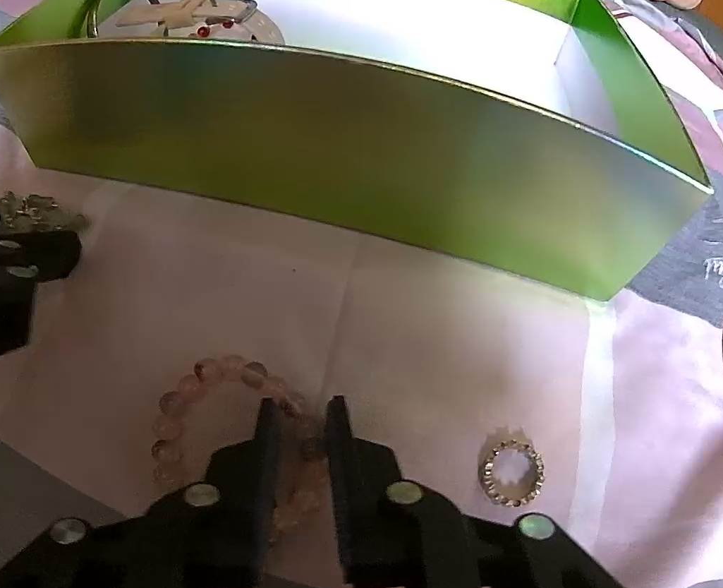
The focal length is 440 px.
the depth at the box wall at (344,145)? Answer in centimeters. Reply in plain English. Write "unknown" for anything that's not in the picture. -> I'd estimate 12.6 cm.
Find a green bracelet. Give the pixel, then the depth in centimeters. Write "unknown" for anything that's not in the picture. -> unknown
